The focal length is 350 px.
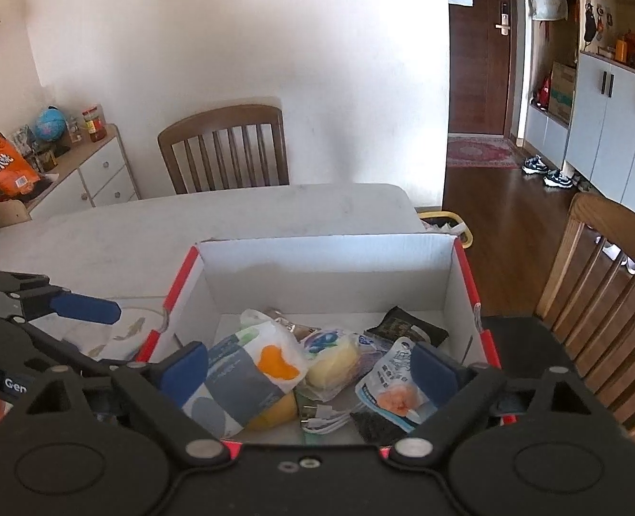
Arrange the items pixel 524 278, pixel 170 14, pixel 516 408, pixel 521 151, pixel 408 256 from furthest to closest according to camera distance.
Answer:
pixel 521 151, pixel 524 278, pixel 170 14, pixel 408 256, pixel 516 408

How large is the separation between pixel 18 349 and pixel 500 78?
3.26 metres

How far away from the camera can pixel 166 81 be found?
110.0 cm

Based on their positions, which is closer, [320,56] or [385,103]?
[320,56]

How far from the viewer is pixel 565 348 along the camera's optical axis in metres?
0.66

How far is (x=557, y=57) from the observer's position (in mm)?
1934

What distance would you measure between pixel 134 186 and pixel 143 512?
1540mm

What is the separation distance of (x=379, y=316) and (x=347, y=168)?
100.8 cm

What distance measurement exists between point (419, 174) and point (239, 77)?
0.76m

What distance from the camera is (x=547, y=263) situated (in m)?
1.53

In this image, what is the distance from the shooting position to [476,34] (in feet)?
7.29

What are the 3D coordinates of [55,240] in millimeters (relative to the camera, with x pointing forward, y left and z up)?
(633, 580, 42)

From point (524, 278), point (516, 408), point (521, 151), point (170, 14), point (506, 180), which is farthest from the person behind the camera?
point (521, 151)

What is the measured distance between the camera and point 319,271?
375 mm

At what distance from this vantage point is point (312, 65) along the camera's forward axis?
1084 mm

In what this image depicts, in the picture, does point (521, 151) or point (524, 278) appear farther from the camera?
point (521, 151)

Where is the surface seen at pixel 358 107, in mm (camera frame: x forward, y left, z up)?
(1176, -145, 530)

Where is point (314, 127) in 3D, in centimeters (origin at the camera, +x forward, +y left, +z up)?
(122.9, 1.0, 47.0)

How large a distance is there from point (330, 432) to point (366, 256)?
174 mm

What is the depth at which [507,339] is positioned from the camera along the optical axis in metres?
0.70

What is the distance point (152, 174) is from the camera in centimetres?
133.7

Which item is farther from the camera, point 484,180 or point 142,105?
point 484,180

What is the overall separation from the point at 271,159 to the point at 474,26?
2.24 meters
